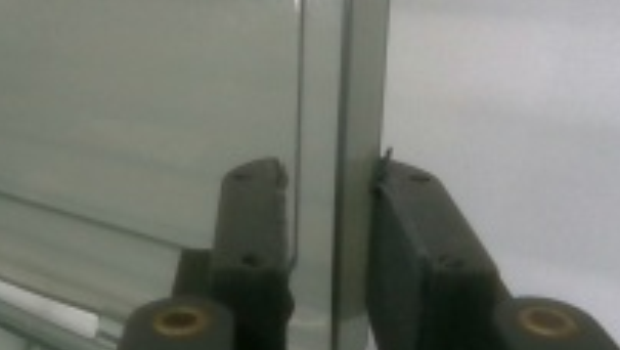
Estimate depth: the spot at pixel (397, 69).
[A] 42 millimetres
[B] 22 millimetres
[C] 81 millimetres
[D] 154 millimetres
[D]

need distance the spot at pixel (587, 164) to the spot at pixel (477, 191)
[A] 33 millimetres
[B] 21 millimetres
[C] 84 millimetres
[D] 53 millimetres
[B]

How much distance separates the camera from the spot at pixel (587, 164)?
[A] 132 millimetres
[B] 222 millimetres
[A]

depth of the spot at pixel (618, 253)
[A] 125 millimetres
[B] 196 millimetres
[A]

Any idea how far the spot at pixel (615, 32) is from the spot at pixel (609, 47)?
3 millimetres

